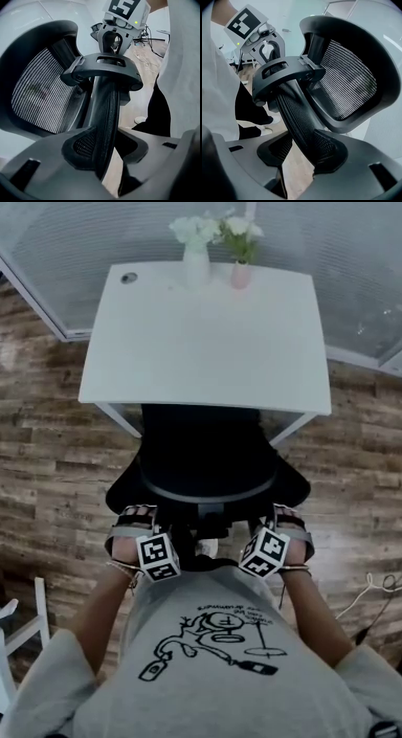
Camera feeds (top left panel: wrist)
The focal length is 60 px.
How far into the scene is pixel x=120, y=52, counting from the camera, in mm? A rough figure will do. Answer in a sentence. Pixel x=120, y=52 appears at a camera distance of 142 millimetres.
Of pixel x=146, y=69 and pixel x=134, y=112, which is a longer way from the camera? Answer in a sentence. Of the pair pixel x=146, y=69 and pixel x=134, y=112, the one farther out is pixel x=146, y=69.
What depth does the camera see pixel x=132, y=116 at, in mm? A rough figure will do. Answer in a sentence. The camera is separated from pixel x=132, y=116 by 736 millimetres.
Could you estimate how far pixel x=144, y=91 is from the camera, in mm? A rough figure will do. Answer in a sentence. In camera coordinates, pixel x=144, y=91 has a depth of 798 millimetres.
Which one is deeper in the image, pixel x=124, y=51 or pixel x=145, y=67? Answer in a sentence. Between pixel x=145, y=67 and pixel x=124, y=51, the greater distance from the camera belongs to pixel x=145, y=67.
